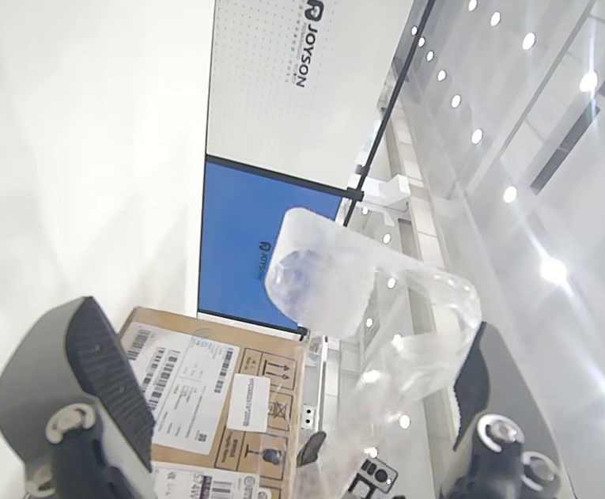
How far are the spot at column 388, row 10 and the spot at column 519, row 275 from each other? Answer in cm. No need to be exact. 467
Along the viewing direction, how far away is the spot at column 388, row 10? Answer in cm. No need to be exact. 197
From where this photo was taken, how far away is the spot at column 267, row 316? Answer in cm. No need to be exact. 335
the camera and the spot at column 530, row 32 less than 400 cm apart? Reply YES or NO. NO.
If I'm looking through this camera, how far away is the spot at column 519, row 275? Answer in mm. 5455
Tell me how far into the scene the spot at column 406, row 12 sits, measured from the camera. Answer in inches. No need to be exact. 77
